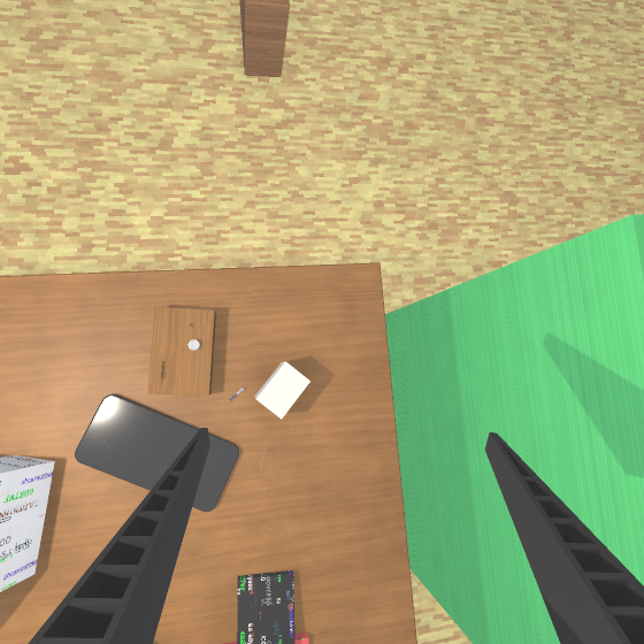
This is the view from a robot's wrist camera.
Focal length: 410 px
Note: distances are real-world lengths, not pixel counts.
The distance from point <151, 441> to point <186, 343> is 11.1 cm.
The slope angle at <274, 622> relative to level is 9°.
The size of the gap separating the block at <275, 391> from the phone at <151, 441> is 5.4 cm.
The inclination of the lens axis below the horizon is 77°.
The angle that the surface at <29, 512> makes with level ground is 70°.
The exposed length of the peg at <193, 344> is 0.7 cm.
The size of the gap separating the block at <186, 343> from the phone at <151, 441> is 1.6 cm.
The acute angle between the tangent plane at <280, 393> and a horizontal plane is 0°.
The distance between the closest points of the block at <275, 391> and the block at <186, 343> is 4.8 cm.
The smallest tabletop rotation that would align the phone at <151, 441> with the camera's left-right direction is 24°.
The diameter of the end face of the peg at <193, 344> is 1.1 cm.
